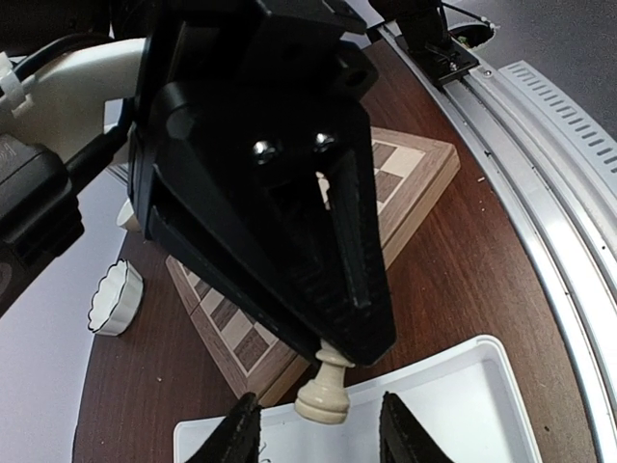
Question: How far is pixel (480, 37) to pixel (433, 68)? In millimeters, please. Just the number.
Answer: 112

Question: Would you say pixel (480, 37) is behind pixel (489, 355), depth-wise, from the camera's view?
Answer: yes

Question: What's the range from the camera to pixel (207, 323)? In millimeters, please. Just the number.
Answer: 311

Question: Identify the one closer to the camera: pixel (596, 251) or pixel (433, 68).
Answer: pixel (596, 251)

